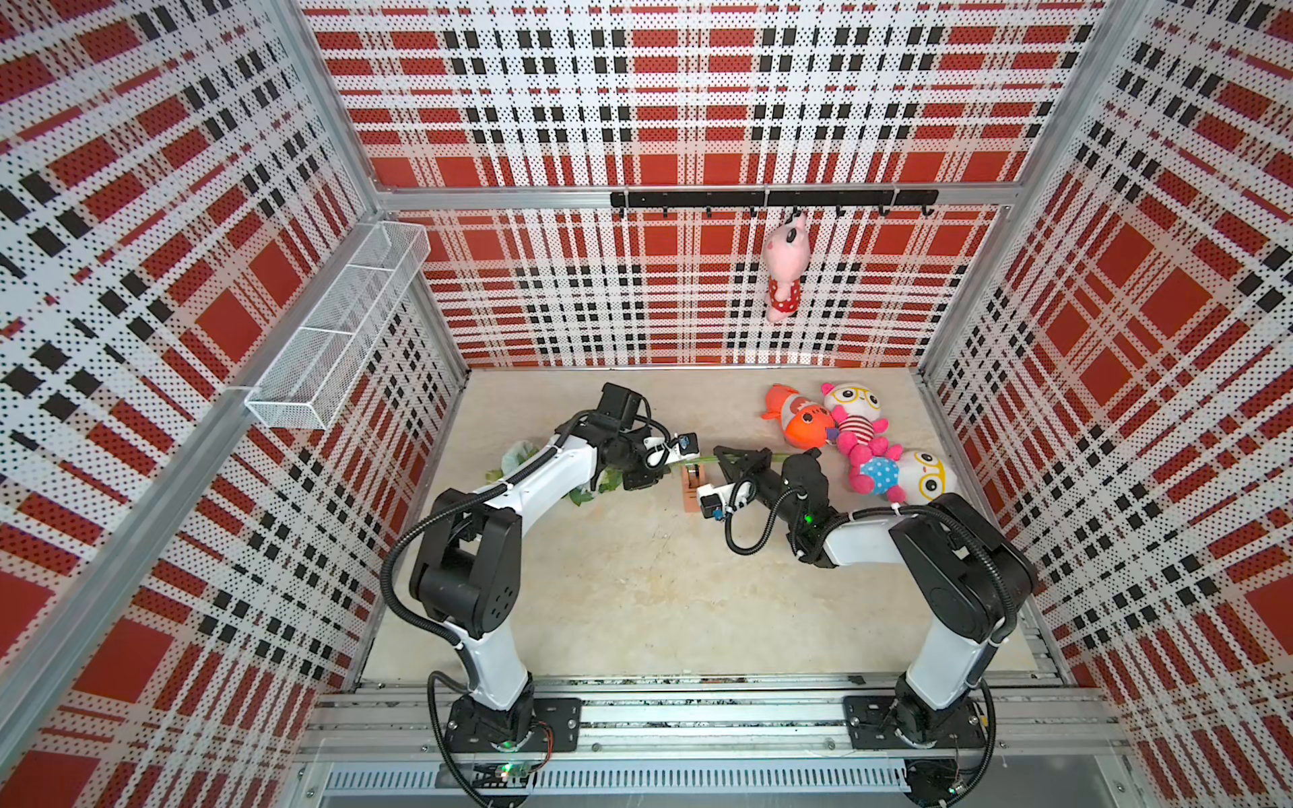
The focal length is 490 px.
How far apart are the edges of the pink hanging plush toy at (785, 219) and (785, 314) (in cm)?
18.0
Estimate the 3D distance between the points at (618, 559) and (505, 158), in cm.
75.4
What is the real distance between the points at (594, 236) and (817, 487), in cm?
66.6
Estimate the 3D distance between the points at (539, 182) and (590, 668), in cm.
86.1
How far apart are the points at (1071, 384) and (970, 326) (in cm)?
32.2
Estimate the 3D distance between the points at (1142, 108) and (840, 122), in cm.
41.4
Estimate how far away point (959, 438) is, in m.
1.159
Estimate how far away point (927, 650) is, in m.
0.600
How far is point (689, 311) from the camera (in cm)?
116.5
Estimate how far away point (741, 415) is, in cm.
113.7
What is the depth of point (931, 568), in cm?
49.8
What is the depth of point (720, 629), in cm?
84.2
